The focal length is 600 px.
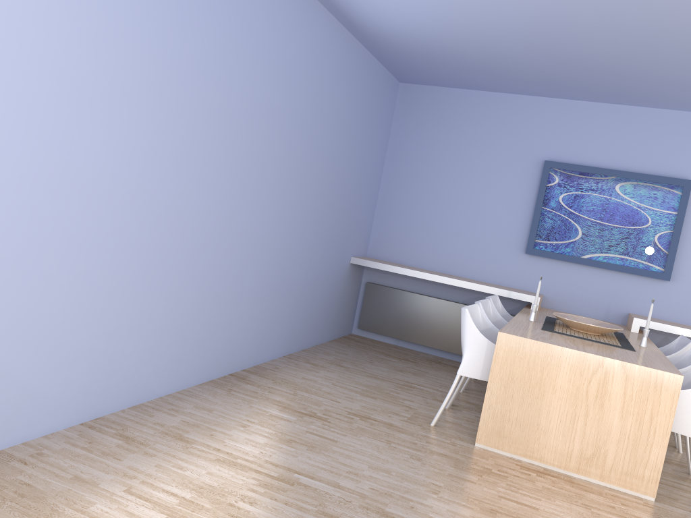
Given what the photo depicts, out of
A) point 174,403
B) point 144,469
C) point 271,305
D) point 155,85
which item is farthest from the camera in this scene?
point 271,305

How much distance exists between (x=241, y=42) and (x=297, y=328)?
245 centimetres

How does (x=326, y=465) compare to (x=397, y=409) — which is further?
(x=397, y=409)

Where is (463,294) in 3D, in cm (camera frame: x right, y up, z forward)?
(118, -36, 601)

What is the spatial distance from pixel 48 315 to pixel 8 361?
244 millimetres

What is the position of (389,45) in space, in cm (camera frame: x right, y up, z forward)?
(36, 179, 501)

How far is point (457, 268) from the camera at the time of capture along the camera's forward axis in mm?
6027

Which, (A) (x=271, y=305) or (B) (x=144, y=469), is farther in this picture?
(A) (x=271, y=305)

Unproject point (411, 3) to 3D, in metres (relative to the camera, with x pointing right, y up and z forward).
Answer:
(0.44, 1.70, 3.98)

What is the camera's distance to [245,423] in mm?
3319

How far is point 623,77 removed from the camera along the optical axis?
4.68 m

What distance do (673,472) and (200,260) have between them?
3285 mm

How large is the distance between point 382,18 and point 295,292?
2205 millimetres

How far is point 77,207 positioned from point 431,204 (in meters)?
4.07

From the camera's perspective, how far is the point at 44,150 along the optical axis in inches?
94.9

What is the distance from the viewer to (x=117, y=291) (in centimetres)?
296

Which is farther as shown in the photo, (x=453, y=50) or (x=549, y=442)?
(x=453, y=50)

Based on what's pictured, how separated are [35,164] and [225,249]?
1.52m

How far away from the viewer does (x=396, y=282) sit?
6.26 meters

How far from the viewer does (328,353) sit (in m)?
5.31

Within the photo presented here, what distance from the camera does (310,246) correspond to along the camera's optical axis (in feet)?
16.3

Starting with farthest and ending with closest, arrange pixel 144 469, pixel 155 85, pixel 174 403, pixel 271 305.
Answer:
pixel 271 305 → pixel 174 403 → pixel 155 85 → pixel 144 469

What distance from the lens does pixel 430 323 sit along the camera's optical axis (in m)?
6.05
